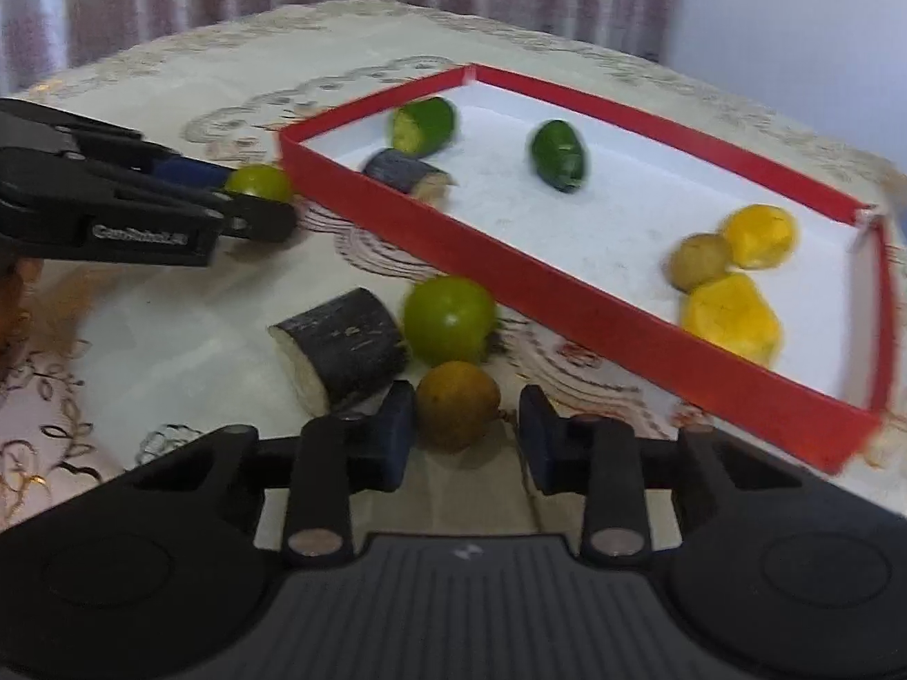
the lime at pixel (556, 148) width, estimated: 3 cm.
